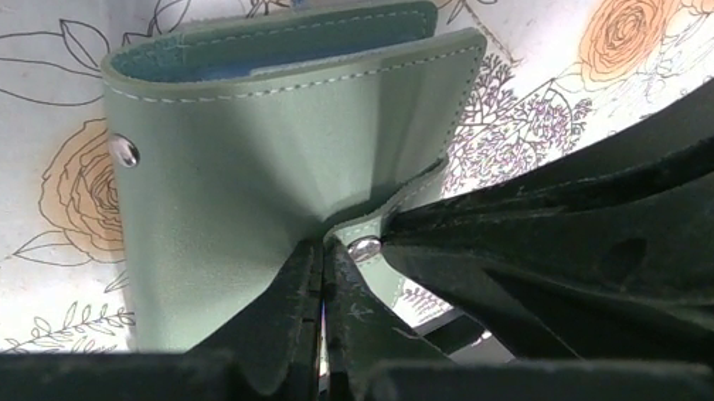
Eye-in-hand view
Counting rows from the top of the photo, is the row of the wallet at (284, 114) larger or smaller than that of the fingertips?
smaller
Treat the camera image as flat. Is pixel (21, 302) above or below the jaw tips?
below
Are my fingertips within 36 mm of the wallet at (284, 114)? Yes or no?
no
